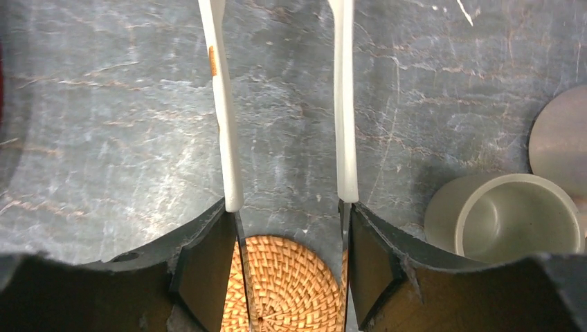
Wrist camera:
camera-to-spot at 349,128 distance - 123 millimeters
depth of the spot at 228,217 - 124 millimeters
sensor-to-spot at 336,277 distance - 202 millimeters
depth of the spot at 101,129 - 201 millimeters
